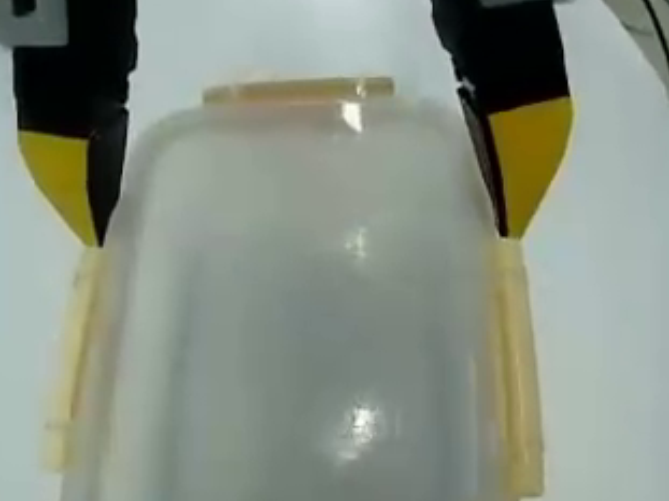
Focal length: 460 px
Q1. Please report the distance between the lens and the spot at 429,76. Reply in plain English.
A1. I'd estimate 9.7 inches.

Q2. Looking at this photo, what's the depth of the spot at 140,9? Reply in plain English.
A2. I'd estimate 12.6 inches.

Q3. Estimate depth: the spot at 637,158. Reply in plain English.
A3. I'd say 8.5 inches.

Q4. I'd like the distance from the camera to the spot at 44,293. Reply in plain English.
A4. I'd estimate 7.5 inches.

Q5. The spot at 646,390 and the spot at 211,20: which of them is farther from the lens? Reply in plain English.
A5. I'd go with the spot at 211,20.

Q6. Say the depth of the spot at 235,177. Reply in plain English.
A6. 7.5 inches or so.

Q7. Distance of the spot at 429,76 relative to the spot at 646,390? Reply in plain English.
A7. About 7.8 inches, straight-line.

